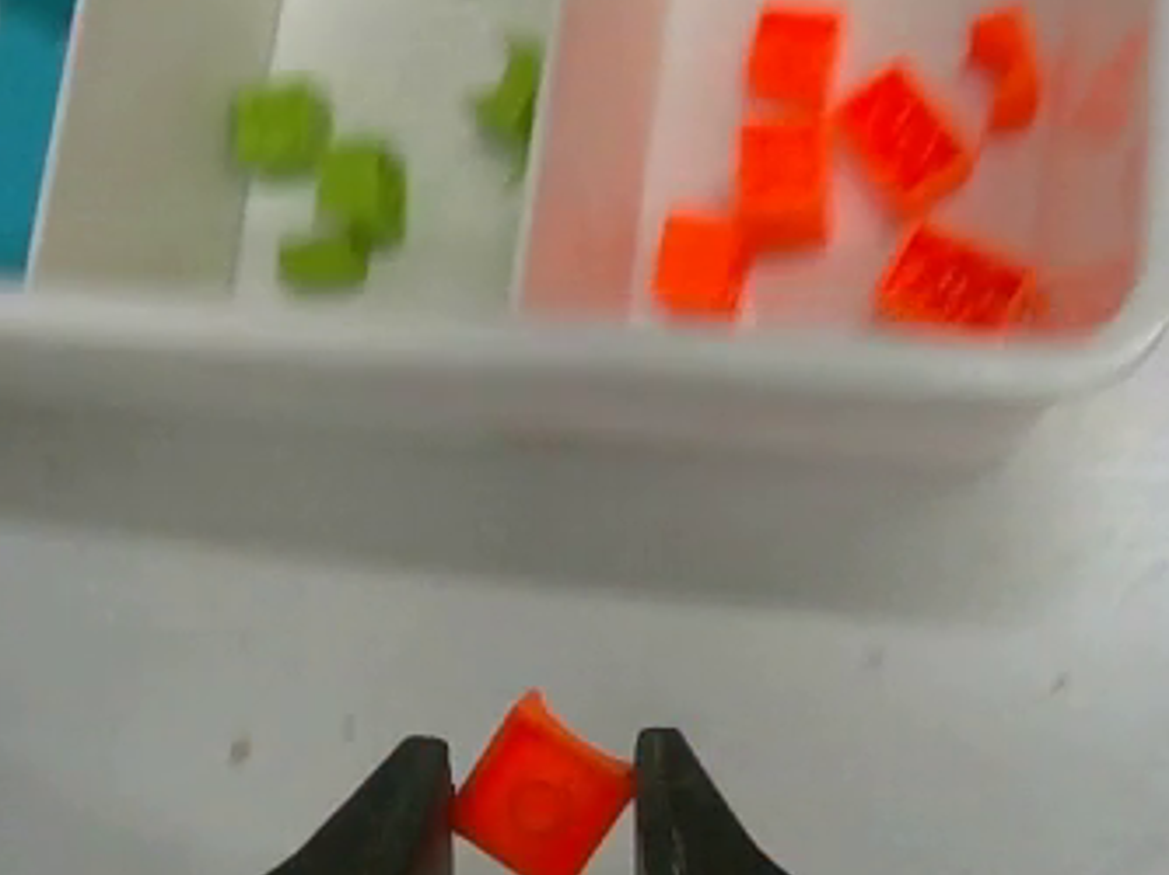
> Which direction, right or left from the camera's perspective, does the small orange lego at (785, 155) travel if someone pushes it directly away from the tiny orange plastic brick at (544, 792)?
Right.
> If a tool must reach the tiny orange plastic brick at (544, 792) from the side not facing the small orange lego at (785, 155), is that right or left, from the camera's view?
Left.
